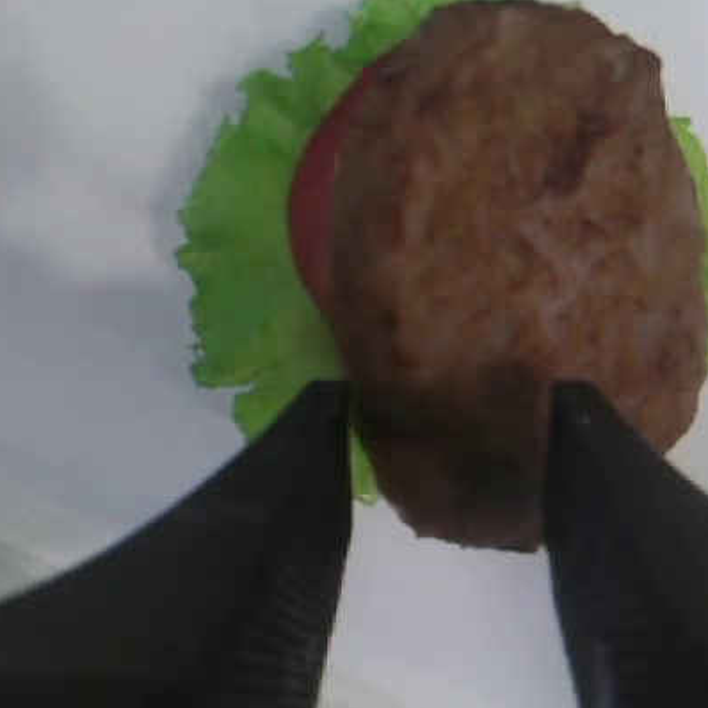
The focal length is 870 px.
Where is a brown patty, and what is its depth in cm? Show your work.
Pixel: (522, 237)
Edge pixels: (517, 0), (517, 548)
Span in pixels = 548 − 0 = 548 px
Real span ≈ 8.1 cm
Depth = focal length × real span / span in pixels = 870 × 8.1 / 548 = 12.9 cm
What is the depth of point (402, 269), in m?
0.118
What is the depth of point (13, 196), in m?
0.212
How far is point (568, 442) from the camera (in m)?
0.103
